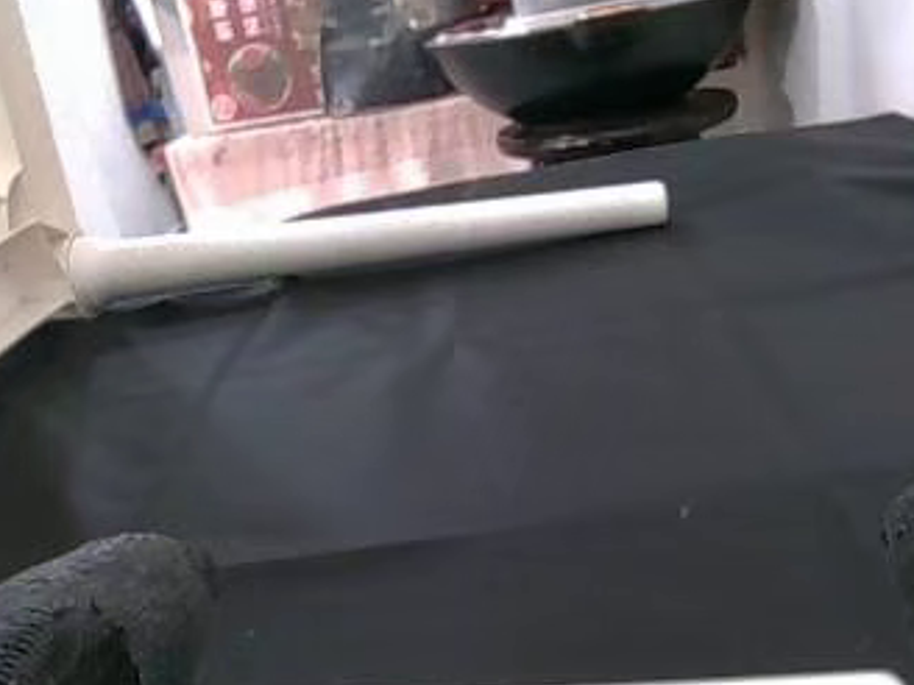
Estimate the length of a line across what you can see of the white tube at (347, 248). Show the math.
Actual size ≈ 36.8 cm
Endpoints: (71, 276), (667, 217)
Size in pixels = √((667 − 71)² + (276 − 217)²) = 599 px
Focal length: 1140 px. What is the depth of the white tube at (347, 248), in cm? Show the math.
Depth = focal length × actual size ÷ size in pixels = 1140 × 36.8 ÷ 599 = 70.0 cm
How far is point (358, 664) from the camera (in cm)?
31.9
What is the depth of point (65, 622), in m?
0.07
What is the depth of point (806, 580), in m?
0.32
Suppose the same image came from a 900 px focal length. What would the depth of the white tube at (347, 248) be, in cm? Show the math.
Depth = focal length × actual size ÷ size in pixels = 900 × 36.8 ÷ 599 = 55.3 cm
